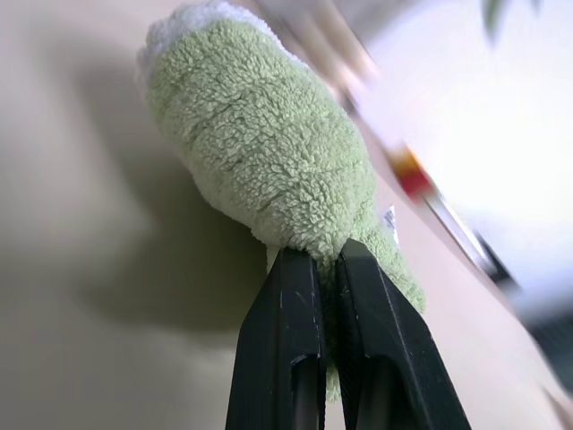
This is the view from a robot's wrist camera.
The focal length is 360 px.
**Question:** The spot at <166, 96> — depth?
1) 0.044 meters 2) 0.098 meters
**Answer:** 2) 0.098 meters

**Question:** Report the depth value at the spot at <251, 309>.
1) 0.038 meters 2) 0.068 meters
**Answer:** 2) 0.068 meters

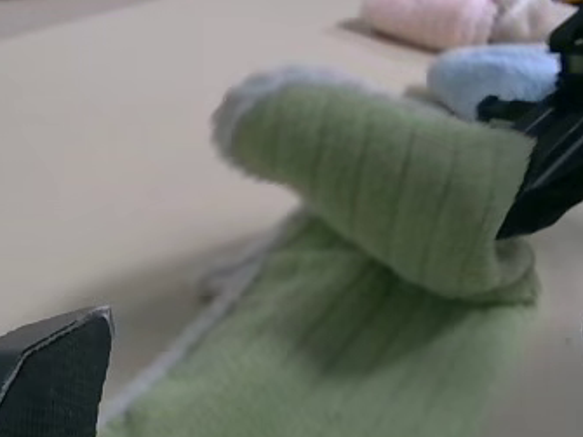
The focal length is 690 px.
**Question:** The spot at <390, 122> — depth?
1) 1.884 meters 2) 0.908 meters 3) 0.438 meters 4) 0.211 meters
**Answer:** 4) 0.211 meters

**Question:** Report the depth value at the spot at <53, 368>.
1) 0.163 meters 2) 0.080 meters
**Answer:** 2) 0.080 meters

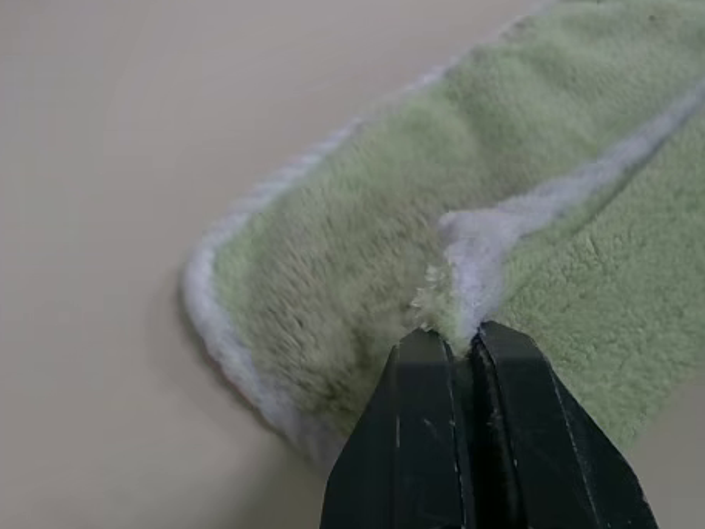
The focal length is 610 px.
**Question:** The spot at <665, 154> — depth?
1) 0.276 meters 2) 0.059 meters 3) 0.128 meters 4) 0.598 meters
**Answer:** 3) 0.128 meters

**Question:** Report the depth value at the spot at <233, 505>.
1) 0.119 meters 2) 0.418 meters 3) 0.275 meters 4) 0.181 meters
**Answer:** 1) 0.119 meters

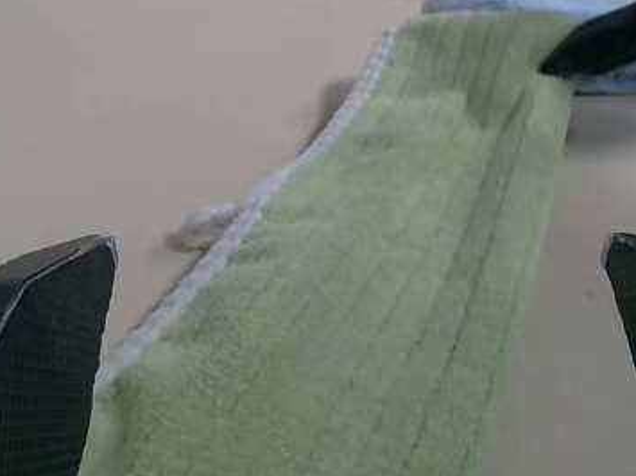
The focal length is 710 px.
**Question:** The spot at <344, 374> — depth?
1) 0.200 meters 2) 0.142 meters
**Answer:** 1) 0.200 meters

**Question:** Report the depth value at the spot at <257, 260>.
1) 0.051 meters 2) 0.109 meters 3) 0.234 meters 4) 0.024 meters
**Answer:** 3) 0.234 meters

